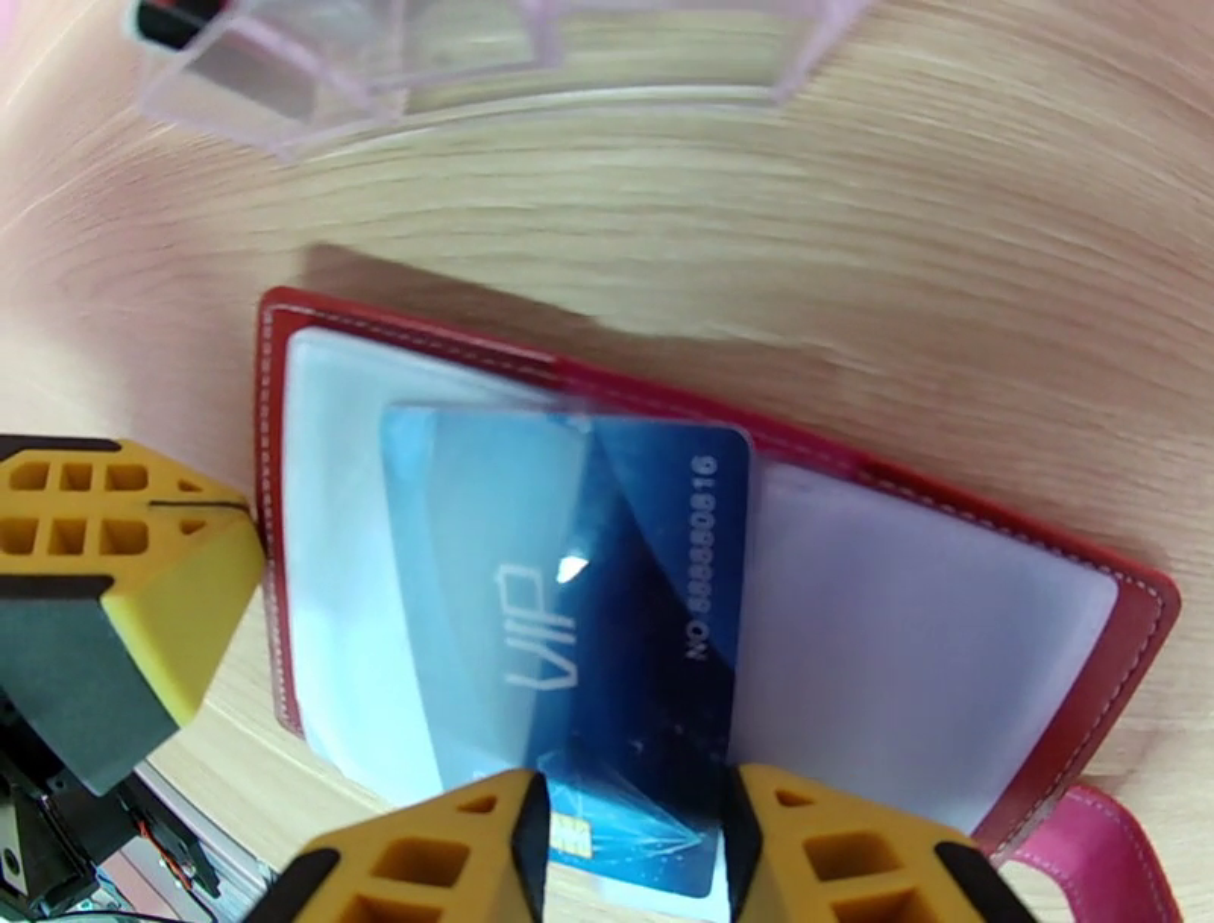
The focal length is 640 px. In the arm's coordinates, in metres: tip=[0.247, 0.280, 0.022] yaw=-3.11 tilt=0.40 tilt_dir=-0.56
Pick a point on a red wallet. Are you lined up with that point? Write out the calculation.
Red wallet: pixel (862, 488)
Where the gripper would land: (645, 789)
Error right in the picture ≈ 0.027 m
Error up in the picture ≈ 0.049 m
Picture right, in the arm's axes = (cos(yaw), sin(yaw)) = (cos(-3.11), sin(-3.11)) = (-1.000, -0.032)
Picture up, in the arm's axes = (-sin(yaw), cos(yaw)) = (0.032, -1.000)
Move = error right × picture right + error up × picture up = 0.027 × (-1.000, -0.032) + 0.049 × (0.032, -1.000) = (-0.025, -0.050) m
Target = tip + move = (0.247, 0.280) + (-0.025, -0.050) = (0.222, 0.230) m
Distance to move = √((-0.025)² + (-0.050)²) = 0.056 m
Lined up (within 0.02 m)? 0.056 ≥ 0.02, so no
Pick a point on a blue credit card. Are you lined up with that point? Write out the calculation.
Blue credit card: pixel (571, 545)
Where the gripper would land: (645, 789)
Error right in the picture ≈ -0.010 m
Error up in the picture ≈ 0.040 m
Picture right, in the arm's axes = (cos(yaw), sin(yaw)) = (cos(-3.11), sin(-3.11)) = (-1.000, -0.032)
Picture up, in the arm's axes = (-sin(yaw), cos(yaw)) = (0.032, -1.000)
Move = error right × picture right + error up × picture up = -0.010 × (-1.000, -0.032) + 0.040 × (0.032, -1.000) = (0.011, -0.040) m
Target = tip + move = (0.247, 0.280) + (0.011, -0.040) = (0.258, 0.240) m
Distance to move = √(0.011² + (-0.040)²) = 0.041 m
Lined up (within 0.02 m)? 0.041 ≥ 0.02, so no
